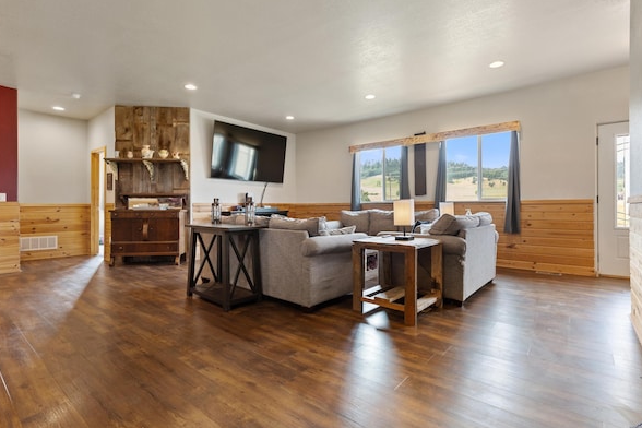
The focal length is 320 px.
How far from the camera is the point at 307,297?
2897 millimetres

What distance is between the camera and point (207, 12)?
2880mm

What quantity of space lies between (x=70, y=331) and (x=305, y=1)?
329 centimetres

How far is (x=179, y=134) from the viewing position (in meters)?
5.78

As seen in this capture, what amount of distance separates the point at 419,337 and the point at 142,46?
3.99m

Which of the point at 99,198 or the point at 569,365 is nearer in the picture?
the point at 569,365

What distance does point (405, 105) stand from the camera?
18.8 feet

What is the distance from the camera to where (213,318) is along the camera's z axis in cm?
279

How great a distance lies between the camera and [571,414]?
1507mm

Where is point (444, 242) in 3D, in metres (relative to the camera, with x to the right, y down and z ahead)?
(1.19, 0.28, 3.13)

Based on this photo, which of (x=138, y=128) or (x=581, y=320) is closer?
(x=581, y=320)

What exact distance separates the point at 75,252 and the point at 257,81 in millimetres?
5121

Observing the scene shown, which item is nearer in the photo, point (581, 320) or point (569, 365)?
point (569, 365)

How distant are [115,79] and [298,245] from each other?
12.2ft

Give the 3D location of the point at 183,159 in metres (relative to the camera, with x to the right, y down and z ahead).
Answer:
(-2.46, -0.97, 5.74)

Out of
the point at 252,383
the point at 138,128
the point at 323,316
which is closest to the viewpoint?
the point at 252,383

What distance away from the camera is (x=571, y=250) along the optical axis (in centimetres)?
461

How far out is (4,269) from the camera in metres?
4.57

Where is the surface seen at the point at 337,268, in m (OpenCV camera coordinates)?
(0.16, 0.53, 3.18)

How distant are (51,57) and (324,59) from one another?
10.5 feet

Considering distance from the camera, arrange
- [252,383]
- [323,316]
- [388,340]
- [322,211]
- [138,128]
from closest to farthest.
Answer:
[252,383] → [388,340] → [323,316] → [138,128] → [322,211]

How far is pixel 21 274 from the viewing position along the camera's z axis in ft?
14.9

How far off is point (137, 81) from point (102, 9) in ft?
5.97
